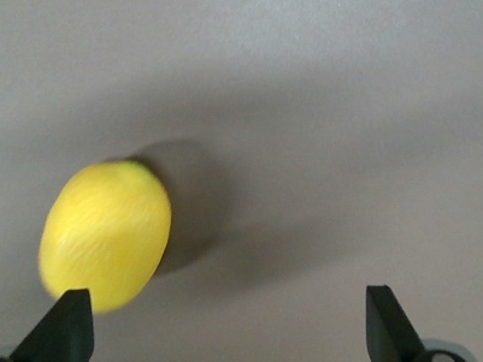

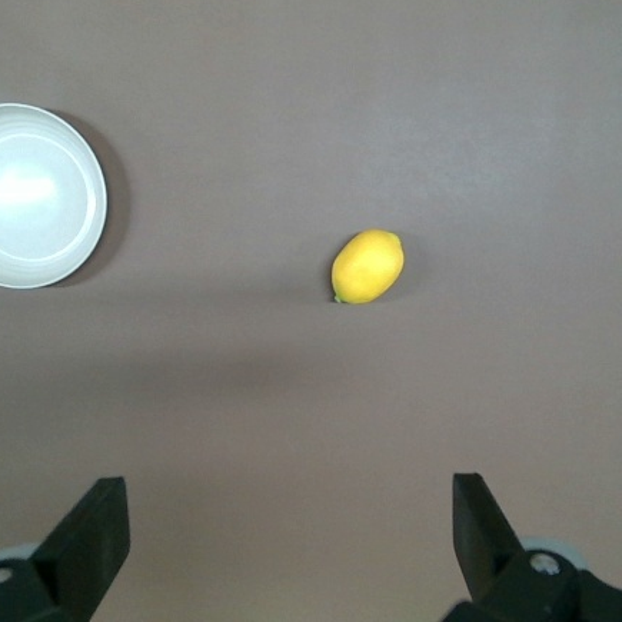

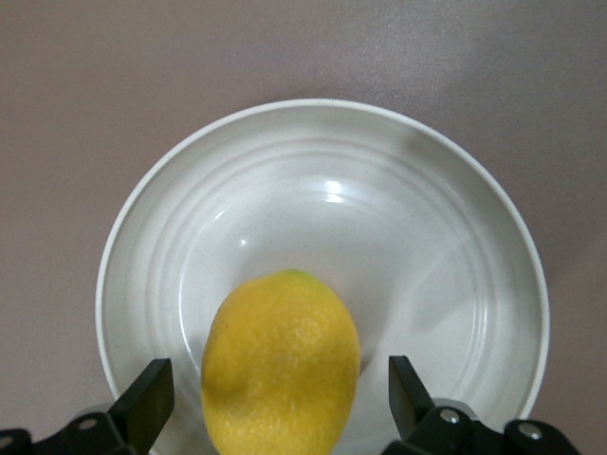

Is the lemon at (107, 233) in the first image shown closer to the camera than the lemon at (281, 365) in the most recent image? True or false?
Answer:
false
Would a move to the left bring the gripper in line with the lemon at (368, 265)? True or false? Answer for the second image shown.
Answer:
false
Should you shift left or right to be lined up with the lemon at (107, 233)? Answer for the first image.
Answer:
left
